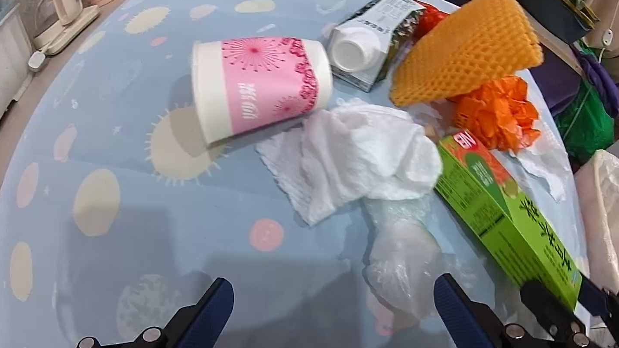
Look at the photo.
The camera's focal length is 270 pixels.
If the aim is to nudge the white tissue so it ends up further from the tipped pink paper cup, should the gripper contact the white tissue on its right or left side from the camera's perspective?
Left.
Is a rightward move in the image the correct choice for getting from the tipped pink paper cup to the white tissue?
Yes.
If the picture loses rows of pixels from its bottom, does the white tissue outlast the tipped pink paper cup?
No.
